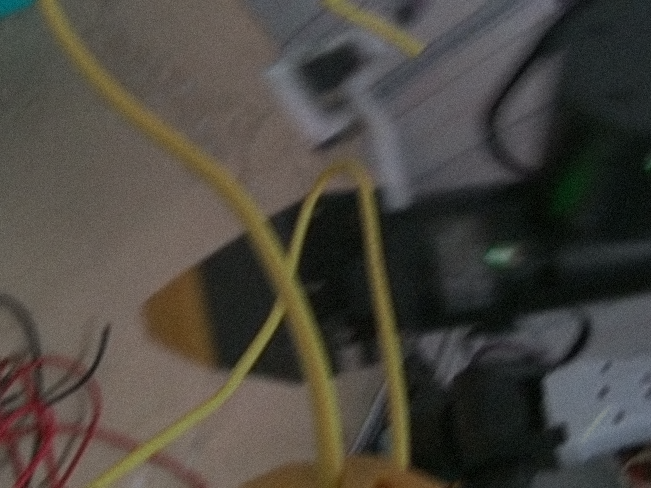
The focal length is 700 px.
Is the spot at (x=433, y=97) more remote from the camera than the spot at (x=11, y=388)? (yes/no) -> Yes
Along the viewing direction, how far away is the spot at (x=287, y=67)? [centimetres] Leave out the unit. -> 26.5
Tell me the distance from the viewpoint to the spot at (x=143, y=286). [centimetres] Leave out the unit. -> 46.8
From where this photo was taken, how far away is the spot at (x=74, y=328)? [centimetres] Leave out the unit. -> 42.0
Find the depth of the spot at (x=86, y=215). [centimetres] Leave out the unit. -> 45.8
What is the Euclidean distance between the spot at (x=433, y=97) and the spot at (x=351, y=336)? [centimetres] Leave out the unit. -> 52.5
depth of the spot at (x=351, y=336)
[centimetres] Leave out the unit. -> 26.1
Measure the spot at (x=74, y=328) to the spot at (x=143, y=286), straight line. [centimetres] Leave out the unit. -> 6.0
